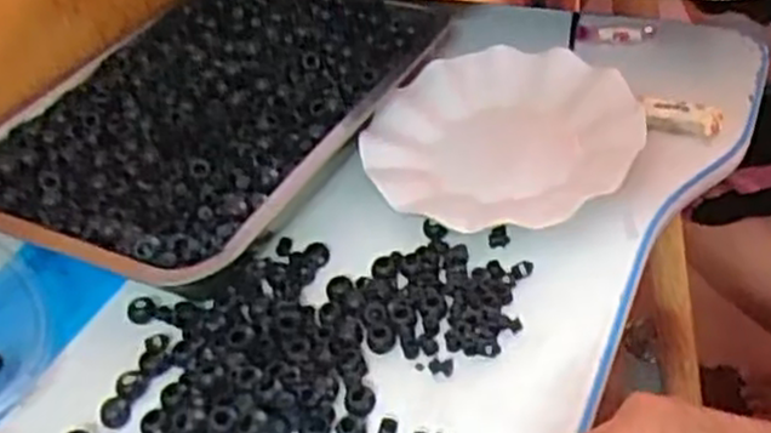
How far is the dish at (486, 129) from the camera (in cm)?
58.7
